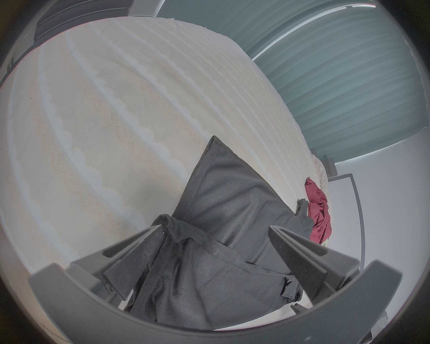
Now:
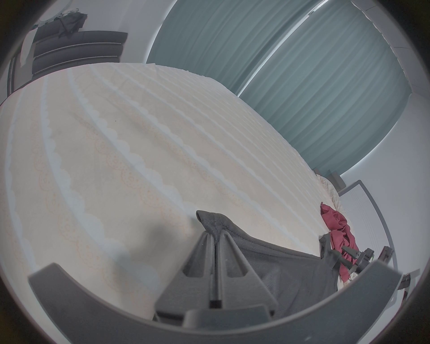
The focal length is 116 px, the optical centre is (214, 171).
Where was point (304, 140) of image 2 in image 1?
[309, 119]
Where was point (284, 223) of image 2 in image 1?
[269, 171]
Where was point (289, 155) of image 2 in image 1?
[289, 127]
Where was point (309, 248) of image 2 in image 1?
[287, 201]
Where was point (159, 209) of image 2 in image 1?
[189, 131]
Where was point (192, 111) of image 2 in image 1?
[210, 69]
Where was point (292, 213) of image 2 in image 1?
[278, 168]
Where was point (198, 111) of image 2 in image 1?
[215, 70]
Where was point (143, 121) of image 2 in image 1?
[174, 72]
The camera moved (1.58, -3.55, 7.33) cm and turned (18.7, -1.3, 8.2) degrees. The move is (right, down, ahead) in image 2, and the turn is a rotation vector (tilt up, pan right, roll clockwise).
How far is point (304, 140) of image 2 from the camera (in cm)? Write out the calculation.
In image 1: (309, 119)
Lens distortion: too large to triangulate
Depth by eye ≈ 118.0 cm
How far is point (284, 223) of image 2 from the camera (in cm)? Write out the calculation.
In image 1: (269, 171)
Lens distortion: too large to triangulate
Depth by eye ≈ 20.6 cm
